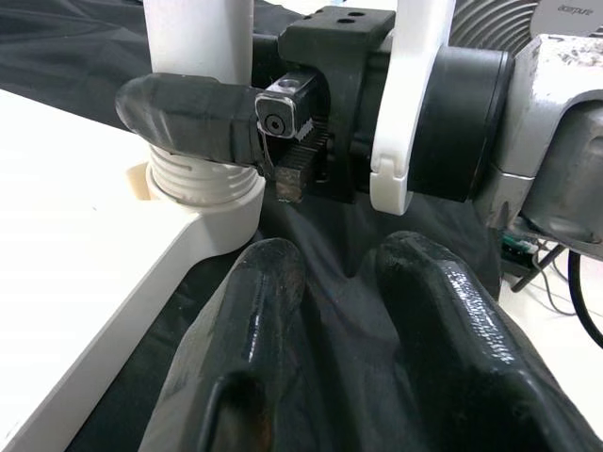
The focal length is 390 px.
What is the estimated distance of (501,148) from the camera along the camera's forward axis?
9.6 cm

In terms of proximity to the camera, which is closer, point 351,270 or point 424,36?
point 424,36

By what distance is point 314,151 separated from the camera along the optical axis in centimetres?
11.0

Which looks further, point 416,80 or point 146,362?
point 146,362

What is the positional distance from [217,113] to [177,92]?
0.061 ft

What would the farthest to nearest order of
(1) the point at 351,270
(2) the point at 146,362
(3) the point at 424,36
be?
(1) the point at 351,270, (2) the point at 146,362, (3) the point at 424,36

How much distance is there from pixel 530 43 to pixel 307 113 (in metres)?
0.06

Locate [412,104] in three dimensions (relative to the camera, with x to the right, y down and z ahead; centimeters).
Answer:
(2.6, -2.9, 9.2)

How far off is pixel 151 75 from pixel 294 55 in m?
0.05

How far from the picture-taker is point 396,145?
9.3 cm

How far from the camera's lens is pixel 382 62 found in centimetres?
10.2

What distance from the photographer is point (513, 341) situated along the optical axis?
0.06 m

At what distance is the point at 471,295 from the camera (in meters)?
0.07

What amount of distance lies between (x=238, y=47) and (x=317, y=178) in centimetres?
5.8

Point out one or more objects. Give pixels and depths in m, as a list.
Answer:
- threaded white collar [203,184]: 0.175 m

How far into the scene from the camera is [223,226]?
0.20 m

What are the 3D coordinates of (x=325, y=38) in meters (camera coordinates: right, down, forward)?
(0.006, -0.051, 0.105)

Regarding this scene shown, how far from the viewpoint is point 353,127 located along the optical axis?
10.7cm
